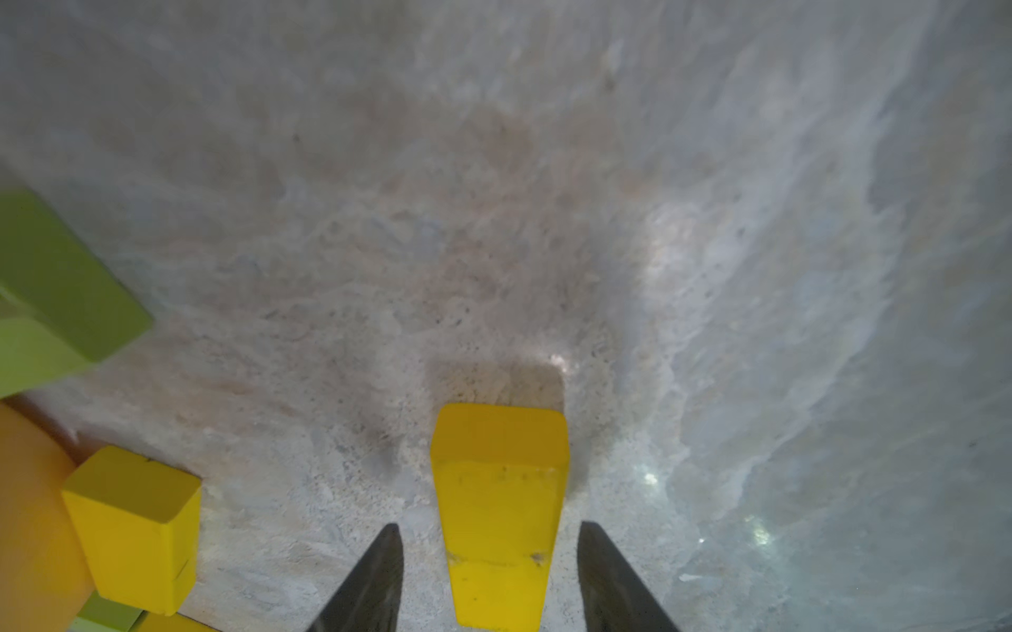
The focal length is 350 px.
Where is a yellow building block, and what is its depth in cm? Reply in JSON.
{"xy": [500, 448], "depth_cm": 7.5}
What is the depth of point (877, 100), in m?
0.048
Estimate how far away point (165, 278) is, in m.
0.074
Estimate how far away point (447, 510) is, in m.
0.083
